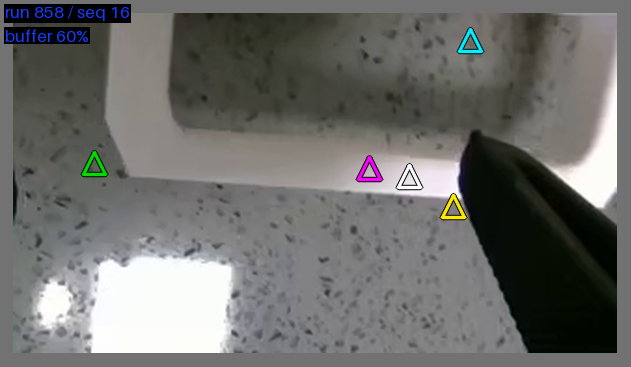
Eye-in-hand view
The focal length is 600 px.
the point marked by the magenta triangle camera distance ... 0.160 m
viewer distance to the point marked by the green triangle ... 0.176 m
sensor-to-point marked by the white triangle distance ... 0.164 m
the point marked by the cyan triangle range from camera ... 0.210 m
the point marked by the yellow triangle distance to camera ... 0.221 m
